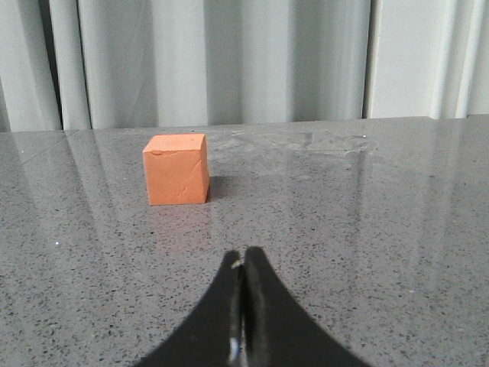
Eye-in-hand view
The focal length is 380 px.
- fingertips → the orange cube at x=176, y=158: 28.5 cm.
